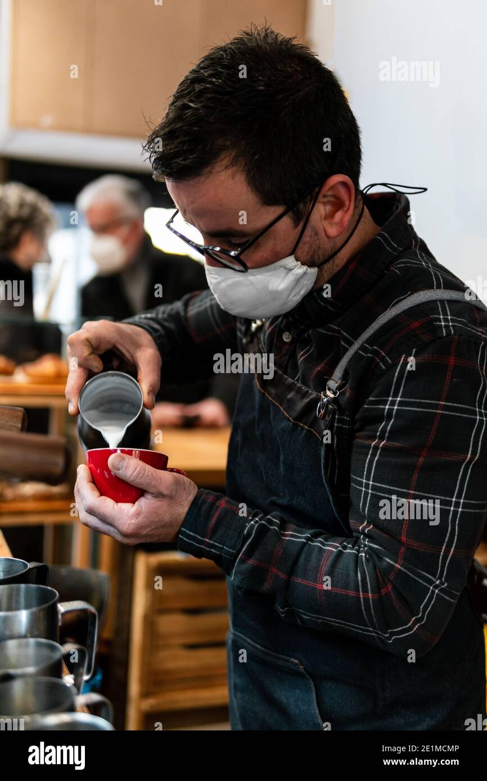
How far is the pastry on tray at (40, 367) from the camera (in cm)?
224.6
